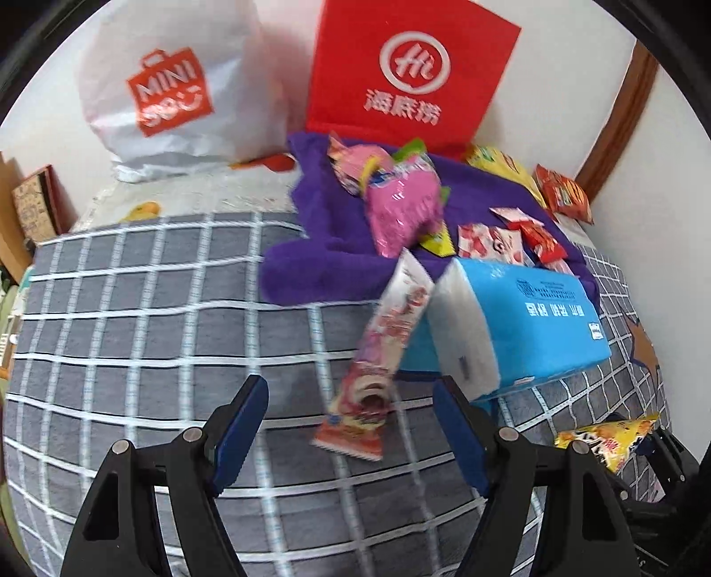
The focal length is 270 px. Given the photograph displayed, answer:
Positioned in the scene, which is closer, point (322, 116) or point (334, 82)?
point (334, 82)

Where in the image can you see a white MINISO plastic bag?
(173, 89)

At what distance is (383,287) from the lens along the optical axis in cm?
18.4

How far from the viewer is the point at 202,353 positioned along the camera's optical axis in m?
0.150

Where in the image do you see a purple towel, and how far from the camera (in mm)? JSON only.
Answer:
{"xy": [329, 222], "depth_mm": 186}

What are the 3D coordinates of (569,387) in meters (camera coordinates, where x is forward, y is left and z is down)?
(0.188, -0.205, 0.074)

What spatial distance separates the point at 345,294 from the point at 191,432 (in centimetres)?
13.3

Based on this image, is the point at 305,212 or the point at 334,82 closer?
the point at 305,212

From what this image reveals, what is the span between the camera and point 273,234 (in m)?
0.209

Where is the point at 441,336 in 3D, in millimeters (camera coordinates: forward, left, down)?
(180, -62, 19)

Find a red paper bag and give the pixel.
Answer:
[408,76]

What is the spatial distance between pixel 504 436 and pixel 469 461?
0.014 meters

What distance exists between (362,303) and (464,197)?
0.769ft

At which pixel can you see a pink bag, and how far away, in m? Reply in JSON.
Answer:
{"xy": [404, 209], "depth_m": 0.190}

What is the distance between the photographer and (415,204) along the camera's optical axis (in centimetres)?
18.8

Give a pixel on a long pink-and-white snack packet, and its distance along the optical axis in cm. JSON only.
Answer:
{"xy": [381, 355], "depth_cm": 14.6}

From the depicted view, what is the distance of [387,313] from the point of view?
0.514 ft

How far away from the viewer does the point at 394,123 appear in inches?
11.11

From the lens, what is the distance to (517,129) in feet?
1.270

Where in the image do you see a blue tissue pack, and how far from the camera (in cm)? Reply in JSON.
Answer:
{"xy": [524, 320], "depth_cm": 14.1}

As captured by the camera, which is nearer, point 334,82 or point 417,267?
point 417,267

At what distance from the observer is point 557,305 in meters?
0.156

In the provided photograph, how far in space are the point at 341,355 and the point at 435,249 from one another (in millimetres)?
128
